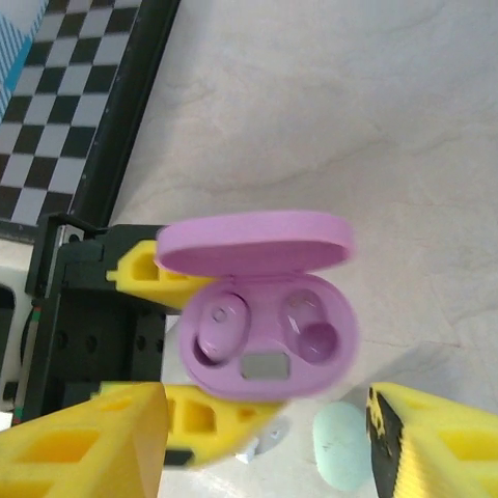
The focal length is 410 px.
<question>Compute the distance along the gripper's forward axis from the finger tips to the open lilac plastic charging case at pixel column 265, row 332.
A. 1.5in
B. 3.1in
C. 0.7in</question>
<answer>A.</answer>
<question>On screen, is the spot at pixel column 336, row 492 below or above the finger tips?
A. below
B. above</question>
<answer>A.</answer>
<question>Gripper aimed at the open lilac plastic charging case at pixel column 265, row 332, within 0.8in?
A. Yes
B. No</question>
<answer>A.</answer>
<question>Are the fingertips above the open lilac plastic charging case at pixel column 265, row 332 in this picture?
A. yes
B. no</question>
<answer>B.</answer>
